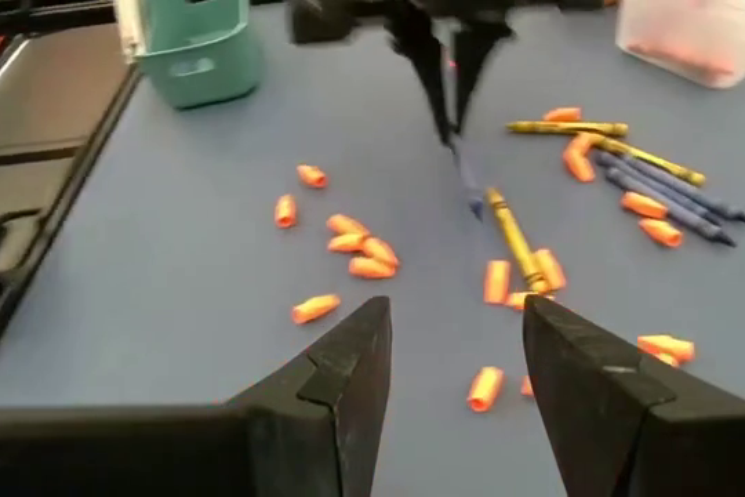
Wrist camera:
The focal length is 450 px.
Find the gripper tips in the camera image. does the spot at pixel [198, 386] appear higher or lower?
lower
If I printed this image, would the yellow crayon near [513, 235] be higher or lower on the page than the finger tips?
higher
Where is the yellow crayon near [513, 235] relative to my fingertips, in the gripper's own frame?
right by 5.1 centimeters / down by 3.7 centimeters / forward by 17.4 centimeters
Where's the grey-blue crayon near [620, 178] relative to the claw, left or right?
right
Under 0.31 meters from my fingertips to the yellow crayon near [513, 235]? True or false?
true
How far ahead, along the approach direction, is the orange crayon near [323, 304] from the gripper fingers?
14.1 centimeters
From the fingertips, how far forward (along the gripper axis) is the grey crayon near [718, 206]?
18.5 centimeters
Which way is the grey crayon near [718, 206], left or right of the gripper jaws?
right
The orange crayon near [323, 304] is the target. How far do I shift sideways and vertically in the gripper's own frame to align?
left by 6.6 centimeters / down by 7.0 centimeters
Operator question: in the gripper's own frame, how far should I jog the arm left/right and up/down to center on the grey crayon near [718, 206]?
right by 18.6 centimeters / down by 2.1 centimeters
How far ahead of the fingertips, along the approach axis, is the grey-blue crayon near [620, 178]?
21.3 centimeters
